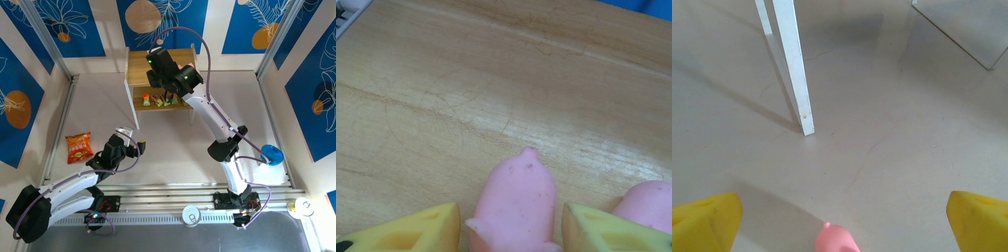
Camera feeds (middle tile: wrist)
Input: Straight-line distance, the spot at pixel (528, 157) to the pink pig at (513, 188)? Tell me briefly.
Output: Best guess: 1.4 cm.
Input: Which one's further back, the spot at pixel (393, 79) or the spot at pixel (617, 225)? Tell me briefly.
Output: The spot at pixel (393, 79) is further away.
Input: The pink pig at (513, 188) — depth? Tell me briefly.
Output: It's 8.8 cm away.
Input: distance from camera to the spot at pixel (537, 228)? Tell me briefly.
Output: The camera is 8.2 cm from the spot at pixel (537, 228).
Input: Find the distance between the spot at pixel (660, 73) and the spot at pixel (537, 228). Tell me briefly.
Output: Just about 12.7 cm.
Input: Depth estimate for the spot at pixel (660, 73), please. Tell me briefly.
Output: Estimated at 15.1 cm.
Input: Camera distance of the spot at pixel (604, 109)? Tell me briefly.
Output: Somewhere near 13.7 cm.
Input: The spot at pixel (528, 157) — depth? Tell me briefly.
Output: 9.6 cm.
